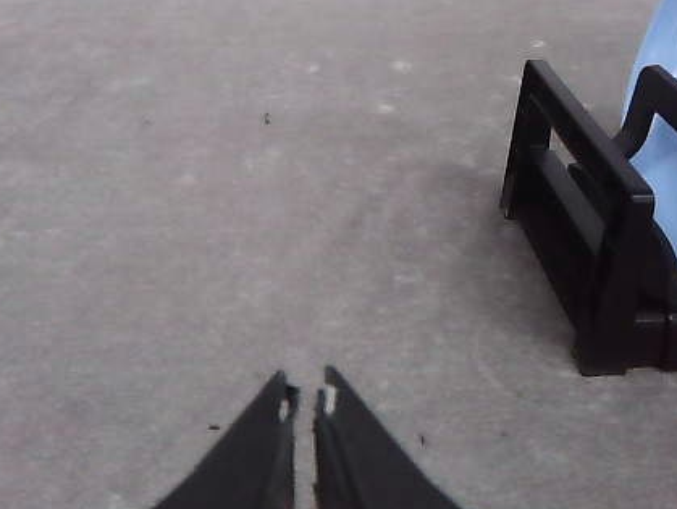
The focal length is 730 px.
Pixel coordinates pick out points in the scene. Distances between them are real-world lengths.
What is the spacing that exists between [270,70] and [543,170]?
0.848 ft

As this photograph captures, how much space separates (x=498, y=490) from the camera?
0.244 metres

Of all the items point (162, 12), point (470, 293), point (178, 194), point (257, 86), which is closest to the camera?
point (470, 293)

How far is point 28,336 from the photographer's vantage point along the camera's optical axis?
11.76 inches

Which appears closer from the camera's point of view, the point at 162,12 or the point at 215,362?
the point at 215,362

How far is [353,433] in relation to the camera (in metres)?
0.103

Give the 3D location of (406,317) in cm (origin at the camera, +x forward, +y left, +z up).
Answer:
(31.2, -2.8, -2.6)

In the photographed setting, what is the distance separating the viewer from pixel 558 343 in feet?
0.987

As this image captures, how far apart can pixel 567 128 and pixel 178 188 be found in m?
0.205

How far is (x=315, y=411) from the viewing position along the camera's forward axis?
0.112 meters

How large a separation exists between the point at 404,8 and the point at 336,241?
354 millimetres

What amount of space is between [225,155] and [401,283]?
0.495ft

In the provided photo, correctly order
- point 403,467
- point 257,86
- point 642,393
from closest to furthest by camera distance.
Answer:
point 403,467 < point 642,393 < point 257,86

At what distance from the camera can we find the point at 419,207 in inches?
14.96

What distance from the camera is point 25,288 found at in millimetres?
323

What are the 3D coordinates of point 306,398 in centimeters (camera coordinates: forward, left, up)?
(11.7, 0.5, -2.3)

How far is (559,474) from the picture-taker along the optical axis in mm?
250

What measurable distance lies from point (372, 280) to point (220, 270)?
70 millimetres

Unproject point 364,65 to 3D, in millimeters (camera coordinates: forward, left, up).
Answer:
(535, -19, 139)

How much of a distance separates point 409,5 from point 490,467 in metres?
0.489

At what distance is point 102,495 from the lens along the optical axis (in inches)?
9.44

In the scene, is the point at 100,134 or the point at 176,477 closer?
the point at 176,477

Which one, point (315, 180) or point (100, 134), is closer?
point (315, 180)
